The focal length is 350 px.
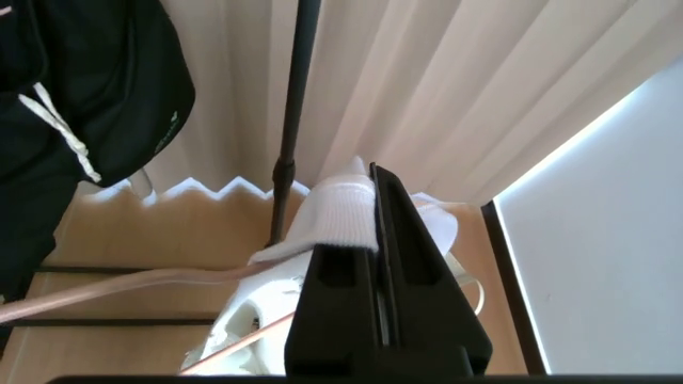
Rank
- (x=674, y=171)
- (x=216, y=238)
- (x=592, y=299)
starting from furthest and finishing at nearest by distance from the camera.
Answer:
1. (x=216, y=238)
2. (x=592, y=299)
3. (x=674, y=171)

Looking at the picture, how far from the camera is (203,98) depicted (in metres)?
0.935

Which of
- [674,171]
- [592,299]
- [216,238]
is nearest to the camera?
[674,171]

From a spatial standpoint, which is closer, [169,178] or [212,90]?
[212,90]

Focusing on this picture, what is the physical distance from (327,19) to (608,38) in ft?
2.140

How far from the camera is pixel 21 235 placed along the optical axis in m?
0.487

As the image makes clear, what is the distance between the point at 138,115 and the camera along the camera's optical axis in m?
0.542

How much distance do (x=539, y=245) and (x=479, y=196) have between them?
32.4cm

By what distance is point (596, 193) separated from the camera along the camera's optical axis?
3.454 ft

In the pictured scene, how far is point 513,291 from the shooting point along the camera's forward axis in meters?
1.363

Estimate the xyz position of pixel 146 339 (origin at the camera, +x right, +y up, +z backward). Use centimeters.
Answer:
(-60.1, -47.2, -105.7)

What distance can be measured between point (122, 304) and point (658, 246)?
1552 millimetres

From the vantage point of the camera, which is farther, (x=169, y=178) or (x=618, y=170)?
(x=169, y=178)

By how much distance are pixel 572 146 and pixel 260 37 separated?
1.041m

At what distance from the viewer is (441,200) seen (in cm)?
153.2

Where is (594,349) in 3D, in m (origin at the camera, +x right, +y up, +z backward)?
(0.767, -0.486, -1.019)

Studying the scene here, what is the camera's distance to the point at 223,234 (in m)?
1.292

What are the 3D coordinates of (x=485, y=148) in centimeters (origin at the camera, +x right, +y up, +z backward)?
(49.4, 13.5, -117.2)

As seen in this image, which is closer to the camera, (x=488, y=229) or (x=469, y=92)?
(x=469, y=92)

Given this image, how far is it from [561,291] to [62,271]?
165.8 cm

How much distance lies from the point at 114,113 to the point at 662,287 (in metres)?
1.255

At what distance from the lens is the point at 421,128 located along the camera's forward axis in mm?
1073

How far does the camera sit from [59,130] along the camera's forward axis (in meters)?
0.429
